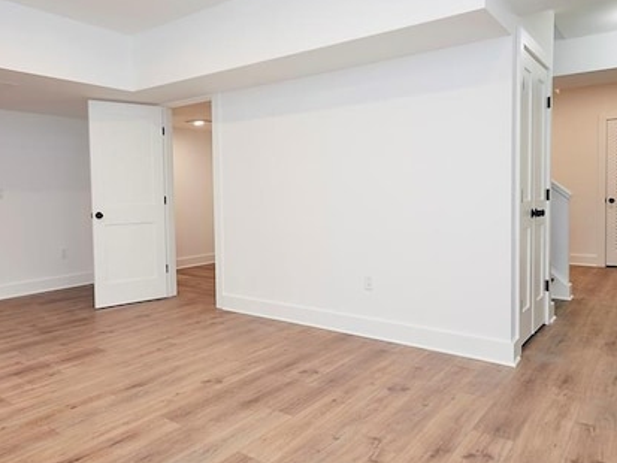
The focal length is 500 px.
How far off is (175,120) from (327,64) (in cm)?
391

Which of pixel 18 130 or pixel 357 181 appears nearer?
pixel 357 181

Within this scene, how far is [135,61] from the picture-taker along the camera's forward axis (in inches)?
176

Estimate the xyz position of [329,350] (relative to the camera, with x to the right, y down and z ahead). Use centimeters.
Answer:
(14, 84, 356)

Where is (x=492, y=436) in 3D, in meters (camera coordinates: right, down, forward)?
(0.81, 0.92, 2.33)

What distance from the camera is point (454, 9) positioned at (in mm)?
2833

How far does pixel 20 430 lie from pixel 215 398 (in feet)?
3.15

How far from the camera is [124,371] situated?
10.0 feet

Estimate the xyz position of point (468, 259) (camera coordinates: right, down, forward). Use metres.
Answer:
(1.06, 0.19, 3.48)

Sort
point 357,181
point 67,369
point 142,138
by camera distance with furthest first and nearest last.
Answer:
point 142,138 → point 357,181 → point 67,369

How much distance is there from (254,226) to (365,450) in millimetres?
2723

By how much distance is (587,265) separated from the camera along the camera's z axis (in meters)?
7.47

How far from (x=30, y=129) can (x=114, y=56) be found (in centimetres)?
205

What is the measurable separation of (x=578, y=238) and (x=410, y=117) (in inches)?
200

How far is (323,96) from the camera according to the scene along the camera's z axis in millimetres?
4064

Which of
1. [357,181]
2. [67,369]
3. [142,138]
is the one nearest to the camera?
[67,369]

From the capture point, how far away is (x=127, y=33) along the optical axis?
4.40m

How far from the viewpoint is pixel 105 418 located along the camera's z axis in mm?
2386

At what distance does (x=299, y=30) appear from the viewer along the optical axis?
11.2ft

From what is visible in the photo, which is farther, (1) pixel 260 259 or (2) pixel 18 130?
(2) pixel 18 130

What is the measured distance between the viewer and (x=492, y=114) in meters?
3.33

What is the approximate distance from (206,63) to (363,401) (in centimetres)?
279
